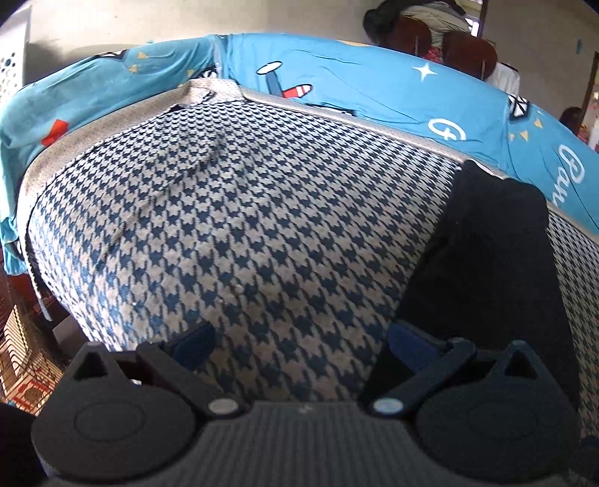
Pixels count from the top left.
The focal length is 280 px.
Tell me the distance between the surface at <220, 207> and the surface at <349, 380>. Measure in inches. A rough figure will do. 8 in
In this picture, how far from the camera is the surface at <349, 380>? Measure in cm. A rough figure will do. 17 cm
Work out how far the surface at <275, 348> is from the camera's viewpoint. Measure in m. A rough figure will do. 0.18 m
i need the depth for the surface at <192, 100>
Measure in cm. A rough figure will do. 52 cm
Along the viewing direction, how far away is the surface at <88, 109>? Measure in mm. 328 mm
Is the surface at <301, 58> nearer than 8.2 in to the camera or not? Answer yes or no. no
